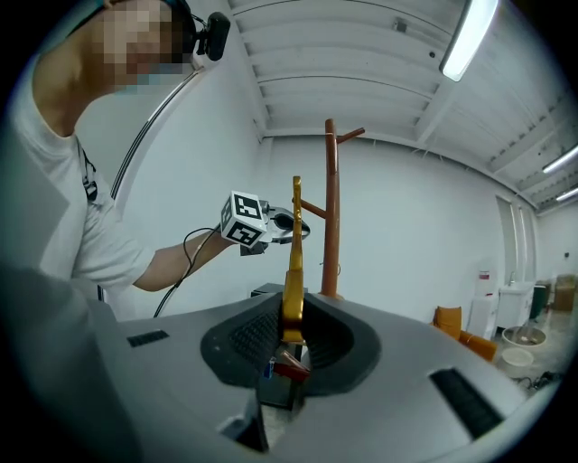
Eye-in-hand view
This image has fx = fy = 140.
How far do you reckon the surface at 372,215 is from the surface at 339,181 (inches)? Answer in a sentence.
Measured in 3D, the distance from the surface at 372,215 to the surface at 339,181 is 46.2 inches.

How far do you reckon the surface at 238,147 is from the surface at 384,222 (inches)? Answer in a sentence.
Measured in 3D, the distance from the surface at 238,147 to the surface at 384,222 is 62.8 inches.

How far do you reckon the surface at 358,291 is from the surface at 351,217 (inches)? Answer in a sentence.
Measured in 3D, the distance from the surface at 358,291 to the surface at 351,217 is 28.1 inches.

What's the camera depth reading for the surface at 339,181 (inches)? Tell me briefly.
The surface at 339,181 sits 12.0 inches from the camera.

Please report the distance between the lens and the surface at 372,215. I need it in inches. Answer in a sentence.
From the lens, the surface at 372,215 is about 49.3 inches away.

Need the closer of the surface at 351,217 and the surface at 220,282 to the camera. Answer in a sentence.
In the depth comparison of the surface at 351,217 and the surface at 220,282, the closer one is the surface at 220,282.

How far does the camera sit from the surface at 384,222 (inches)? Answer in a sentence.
Along the camera's viewing axis, the surface at 384,222 is 47.9 inches out.

